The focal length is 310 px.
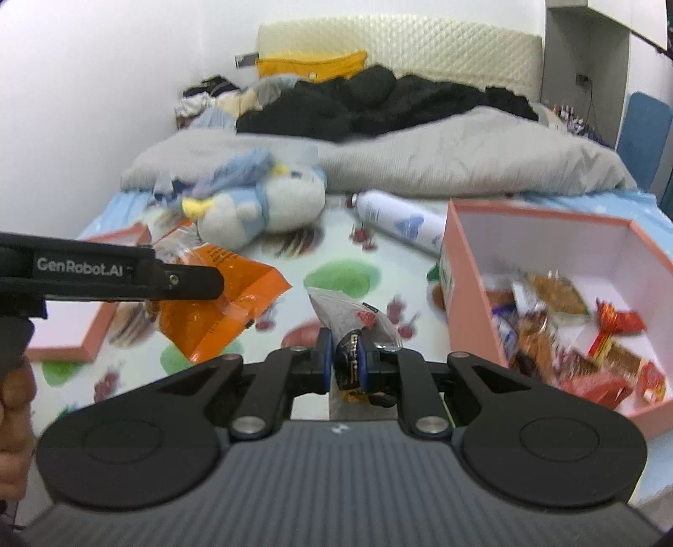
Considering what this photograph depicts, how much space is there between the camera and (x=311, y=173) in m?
0.534

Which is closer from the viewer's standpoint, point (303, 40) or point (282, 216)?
point (282, 216)

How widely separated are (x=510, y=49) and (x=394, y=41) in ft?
2.420

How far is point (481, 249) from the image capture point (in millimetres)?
406

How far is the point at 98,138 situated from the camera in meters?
1.003

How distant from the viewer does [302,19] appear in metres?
1.477

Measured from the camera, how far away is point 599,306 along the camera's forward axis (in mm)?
333

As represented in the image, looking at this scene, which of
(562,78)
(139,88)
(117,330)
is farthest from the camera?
(562,78)

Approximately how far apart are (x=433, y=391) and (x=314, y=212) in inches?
18.07

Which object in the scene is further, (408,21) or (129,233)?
(408,21)

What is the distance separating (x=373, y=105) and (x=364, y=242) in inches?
19.79

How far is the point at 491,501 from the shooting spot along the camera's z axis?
0.110 feet

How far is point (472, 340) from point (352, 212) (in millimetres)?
384

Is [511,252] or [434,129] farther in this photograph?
[434,129]

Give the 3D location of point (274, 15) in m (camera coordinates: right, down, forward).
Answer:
(-0.440, -1.578, 1.516)

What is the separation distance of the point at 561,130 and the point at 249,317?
66.55 inches

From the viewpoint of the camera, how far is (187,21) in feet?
4.552

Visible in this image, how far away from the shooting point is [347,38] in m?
1.516

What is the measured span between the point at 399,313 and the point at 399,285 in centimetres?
5.3

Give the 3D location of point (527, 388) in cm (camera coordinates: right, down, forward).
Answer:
(4.7, 3.2, 6.5)

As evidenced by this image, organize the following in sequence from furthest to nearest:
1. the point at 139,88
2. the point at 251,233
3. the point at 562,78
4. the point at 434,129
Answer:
the point at 562,78 → the point at 139,88 → the point at 434,129 → the point at 251,233

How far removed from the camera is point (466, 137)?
685mm

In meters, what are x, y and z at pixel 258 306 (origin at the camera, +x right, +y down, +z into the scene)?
(-0.051, 0.028, 0.185)
